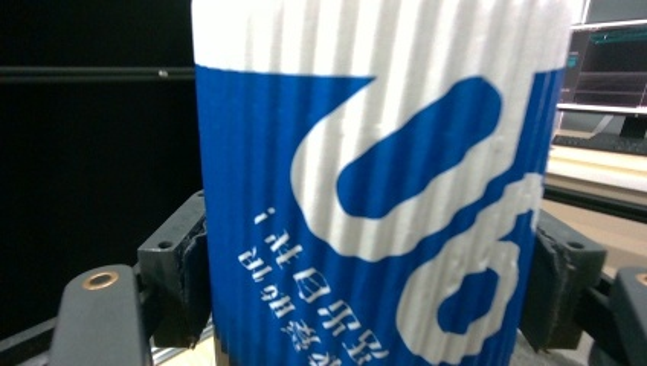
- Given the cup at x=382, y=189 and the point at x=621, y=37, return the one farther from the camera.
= point at x=621, y=37
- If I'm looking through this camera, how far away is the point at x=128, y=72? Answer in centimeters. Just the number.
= 102.4
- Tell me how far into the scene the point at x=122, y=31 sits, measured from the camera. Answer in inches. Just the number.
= 39.2
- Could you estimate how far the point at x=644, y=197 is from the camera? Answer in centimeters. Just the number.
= 101.1
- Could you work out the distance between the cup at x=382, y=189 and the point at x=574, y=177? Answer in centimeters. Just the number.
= 137.0
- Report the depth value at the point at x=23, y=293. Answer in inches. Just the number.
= 38.7
